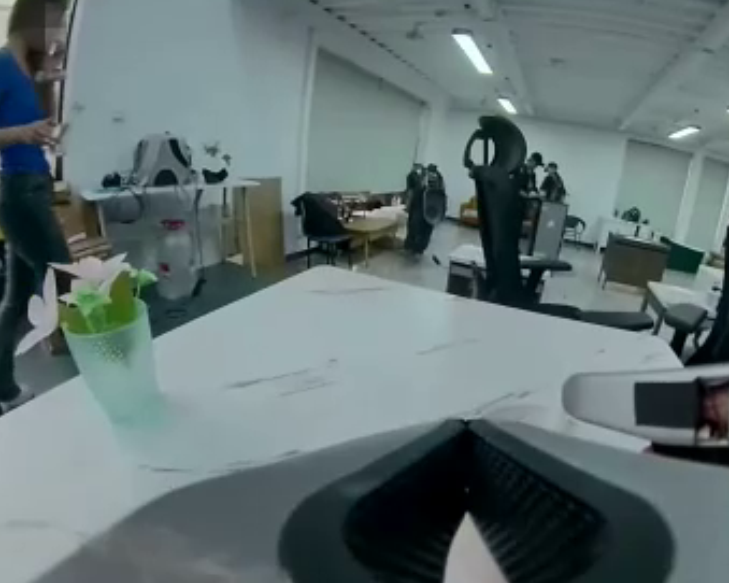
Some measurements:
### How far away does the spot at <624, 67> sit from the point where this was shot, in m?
2.29 m.

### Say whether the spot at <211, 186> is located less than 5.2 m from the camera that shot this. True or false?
True.

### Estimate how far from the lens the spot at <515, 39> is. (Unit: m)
2.58 m.

